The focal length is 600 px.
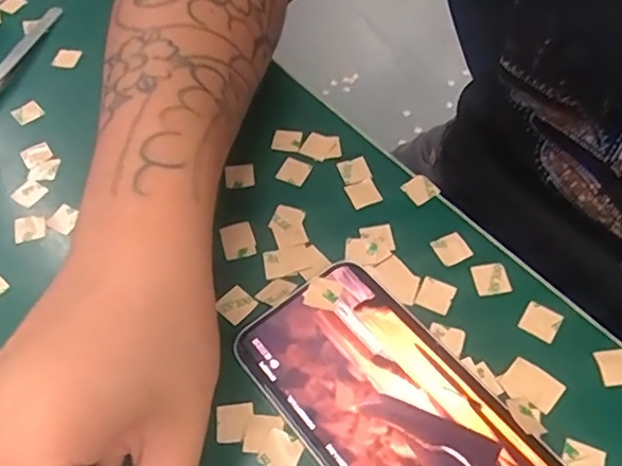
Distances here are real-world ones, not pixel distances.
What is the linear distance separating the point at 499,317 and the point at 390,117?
4.086 feet

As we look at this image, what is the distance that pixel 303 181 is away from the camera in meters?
0.32

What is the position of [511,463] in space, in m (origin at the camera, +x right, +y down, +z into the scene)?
(0.075, 0.087, 0.224)

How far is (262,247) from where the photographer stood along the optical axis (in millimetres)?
293

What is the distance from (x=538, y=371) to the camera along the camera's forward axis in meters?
0.25

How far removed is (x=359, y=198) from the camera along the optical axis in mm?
307

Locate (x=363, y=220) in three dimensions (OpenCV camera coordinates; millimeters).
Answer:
(27, -6, 299)

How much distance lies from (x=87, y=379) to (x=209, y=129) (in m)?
0.12

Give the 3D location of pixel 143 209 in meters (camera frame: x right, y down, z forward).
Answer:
(-0.060, -0.009, 0.215)

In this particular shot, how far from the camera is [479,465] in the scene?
22.4cm

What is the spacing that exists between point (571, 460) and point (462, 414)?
45mm

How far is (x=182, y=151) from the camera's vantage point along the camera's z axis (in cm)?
23.3

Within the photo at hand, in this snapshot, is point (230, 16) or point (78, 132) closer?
point (230, 16)

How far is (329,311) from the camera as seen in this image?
26.3cm

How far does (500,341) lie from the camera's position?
0.855ft

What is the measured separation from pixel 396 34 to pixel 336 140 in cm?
123.1

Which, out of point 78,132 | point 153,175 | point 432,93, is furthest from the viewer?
point 432,93

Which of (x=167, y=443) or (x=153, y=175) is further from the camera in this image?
(x=153, y=175)

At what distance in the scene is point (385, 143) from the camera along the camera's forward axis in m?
1.46

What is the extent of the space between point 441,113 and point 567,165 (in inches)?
48.39

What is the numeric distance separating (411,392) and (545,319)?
0.07 metres

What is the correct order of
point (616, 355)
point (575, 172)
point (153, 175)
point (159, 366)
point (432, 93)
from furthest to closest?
point (432, 93)
point (575, 172)
point (616, 355)
point (153, 175)
point (159, 366)

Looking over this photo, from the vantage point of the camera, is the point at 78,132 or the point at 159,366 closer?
the point at 159,366
